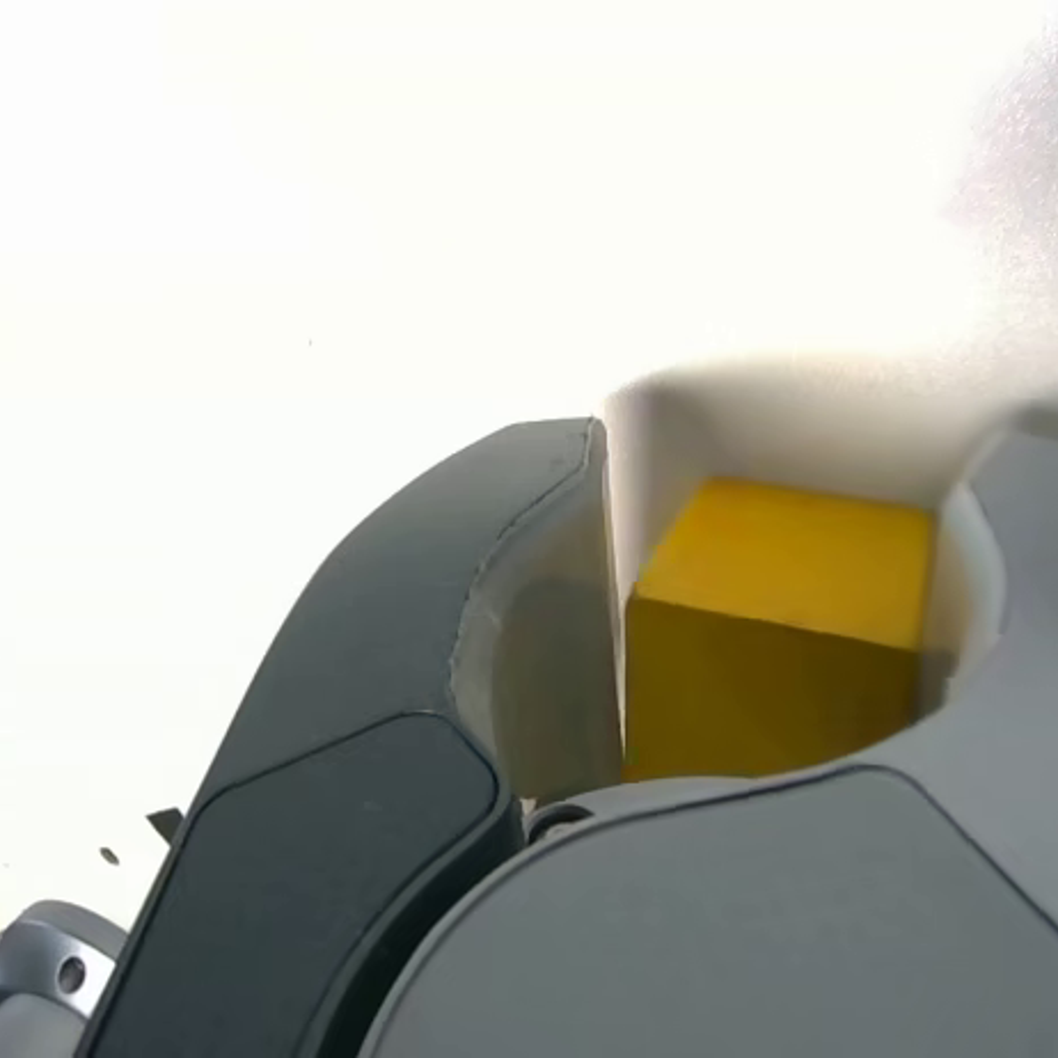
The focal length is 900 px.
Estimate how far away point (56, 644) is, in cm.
26.9
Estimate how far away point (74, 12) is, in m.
0.17
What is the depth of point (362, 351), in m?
0.17
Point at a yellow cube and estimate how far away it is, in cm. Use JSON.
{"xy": [777, 598], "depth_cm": 12.7}
